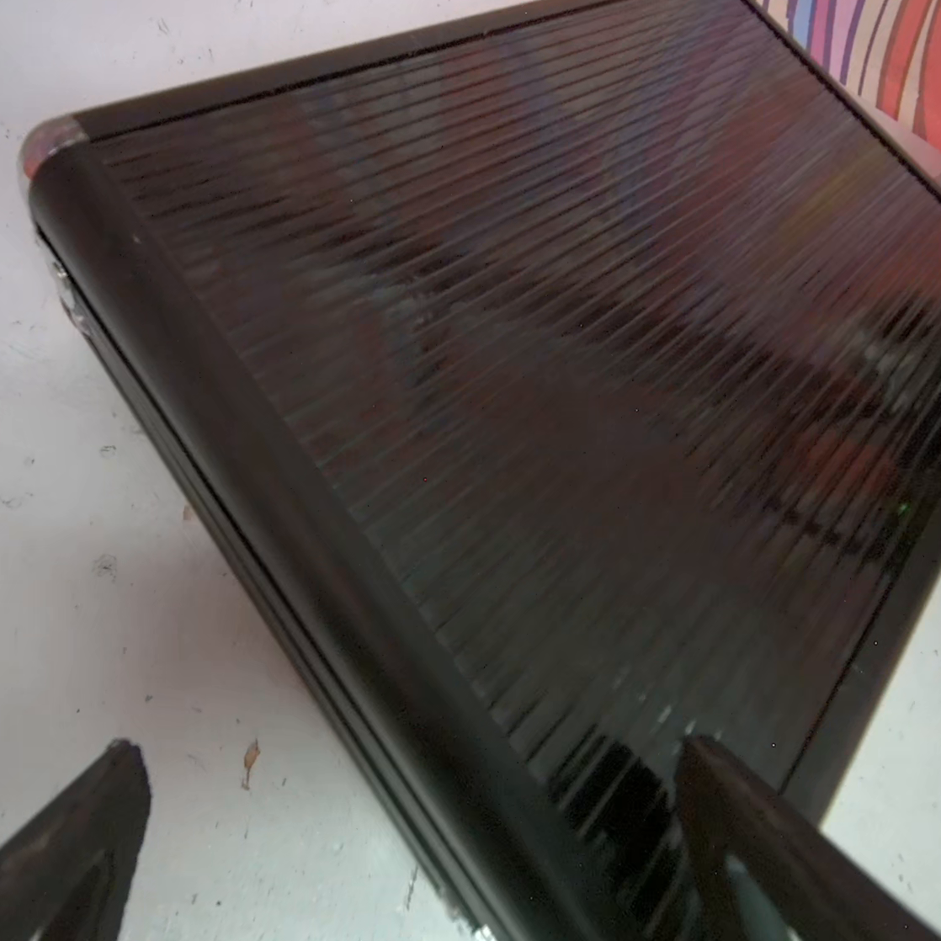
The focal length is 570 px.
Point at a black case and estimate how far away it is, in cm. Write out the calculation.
Pixel: (553, 400)
Edges: (384, 37), (849, 765)
Size in pixels = √((849 − 384)² + (765 − 37)²) = 864 px
Real size ≈ 20.1 cm
Depth = focal length × real size / size in pixels = 570 × 20.1 / 864 = 13.3 cm
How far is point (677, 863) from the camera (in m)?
0.093
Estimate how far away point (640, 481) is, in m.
0.127
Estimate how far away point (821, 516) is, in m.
0.141
